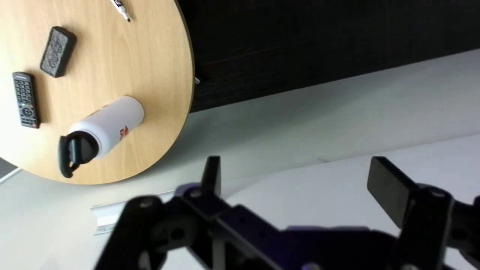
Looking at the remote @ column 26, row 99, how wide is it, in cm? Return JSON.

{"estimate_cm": 5.2}

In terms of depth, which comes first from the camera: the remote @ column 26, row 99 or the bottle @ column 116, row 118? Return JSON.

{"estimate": "bottle"}

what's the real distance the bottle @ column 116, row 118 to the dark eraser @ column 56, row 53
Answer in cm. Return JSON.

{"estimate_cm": 24.0}

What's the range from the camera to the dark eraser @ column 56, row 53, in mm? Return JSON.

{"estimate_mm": 688}

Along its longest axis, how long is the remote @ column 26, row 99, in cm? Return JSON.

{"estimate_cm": 15.5}

